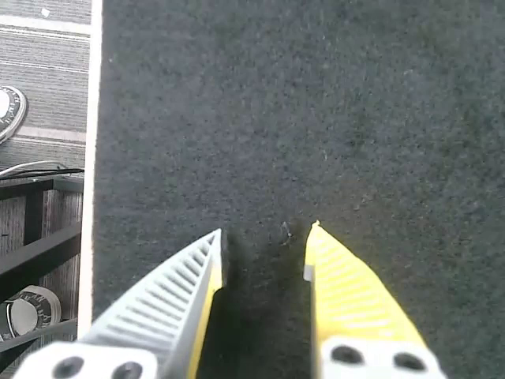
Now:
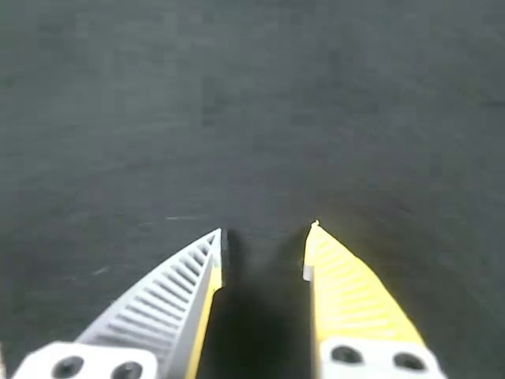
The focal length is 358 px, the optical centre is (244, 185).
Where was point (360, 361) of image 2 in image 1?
on the gripper
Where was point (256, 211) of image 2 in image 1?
[375, 248]
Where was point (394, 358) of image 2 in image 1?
on the gripper
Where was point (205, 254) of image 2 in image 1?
on the gripper
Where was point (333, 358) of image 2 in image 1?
on the gripper
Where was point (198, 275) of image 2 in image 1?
on the gripper
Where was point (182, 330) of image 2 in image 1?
on the gripper
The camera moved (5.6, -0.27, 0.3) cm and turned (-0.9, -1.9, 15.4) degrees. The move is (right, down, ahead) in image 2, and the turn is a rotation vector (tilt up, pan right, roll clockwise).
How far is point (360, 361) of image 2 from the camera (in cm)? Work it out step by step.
Same point in image 1: it moves with the camera, so can't triangulate
Depth ≈ 7.3 cm
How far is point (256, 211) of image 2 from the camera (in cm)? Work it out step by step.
Same point in image 1: (375, 248)
Lens distortion: small
Corrected for the turn = (375, 248) rotated by (0.9, 1.9, -15.4) degrees = (400, 204)
Disparity in x = 400 − 256 = 144 px
Pixels from centre = 400 − 244 = 156 px
Depth = (focal length × move right − pixels from centre × move ahead) / disparity = (358 × 5.6 − 156 × 0.3) / 144 = (2004.8 − 46.8) / 144 = 1958 / 144 = 13.6 cm
